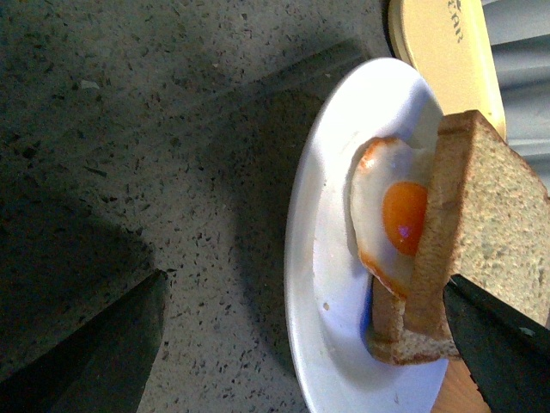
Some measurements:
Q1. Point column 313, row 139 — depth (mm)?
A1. approximately 120 mm

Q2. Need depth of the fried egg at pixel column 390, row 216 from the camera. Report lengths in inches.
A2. approximately 7.3 in

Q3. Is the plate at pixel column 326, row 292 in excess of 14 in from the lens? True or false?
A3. false

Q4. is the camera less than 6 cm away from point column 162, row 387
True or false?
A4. false

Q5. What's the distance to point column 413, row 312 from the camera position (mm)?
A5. approximately 165 mm

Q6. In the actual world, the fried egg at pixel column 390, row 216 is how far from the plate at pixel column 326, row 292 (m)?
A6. approximately 0.054 m

